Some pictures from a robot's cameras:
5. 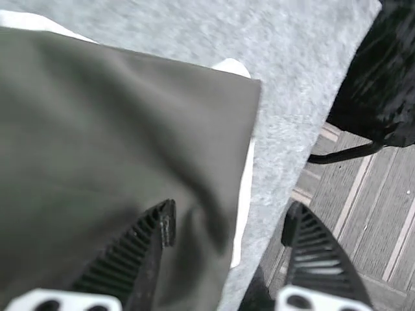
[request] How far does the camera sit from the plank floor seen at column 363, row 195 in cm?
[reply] Looks like 117 centimeters.
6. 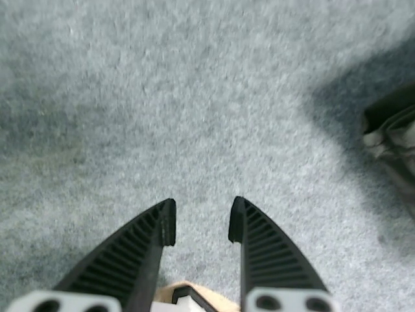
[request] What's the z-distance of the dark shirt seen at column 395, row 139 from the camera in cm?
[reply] Looks like 17 centimeters.
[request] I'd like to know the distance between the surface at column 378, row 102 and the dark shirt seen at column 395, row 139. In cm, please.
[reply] Best guess: 4 centimeters.
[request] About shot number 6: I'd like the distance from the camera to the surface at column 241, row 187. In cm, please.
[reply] 22 centimeters or so.
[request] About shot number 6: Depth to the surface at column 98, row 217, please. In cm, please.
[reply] Approximately 22 centimeters.
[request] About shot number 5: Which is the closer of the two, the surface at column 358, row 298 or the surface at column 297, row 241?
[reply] The closer one is the surface at column 358, row 298.
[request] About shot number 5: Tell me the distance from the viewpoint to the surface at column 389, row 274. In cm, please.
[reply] Maybe 119 centimeters.
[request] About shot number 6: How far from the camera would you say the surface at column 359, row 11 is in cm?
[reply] That's 21 centimeters.
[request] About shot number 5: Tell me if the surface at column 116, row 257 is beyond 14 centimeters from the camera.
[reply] No.
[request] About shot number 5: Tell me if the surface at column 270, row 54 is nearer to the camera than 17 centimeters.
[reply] No.
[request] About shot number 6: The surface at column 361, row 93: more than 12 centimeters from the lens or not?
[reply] Yes.
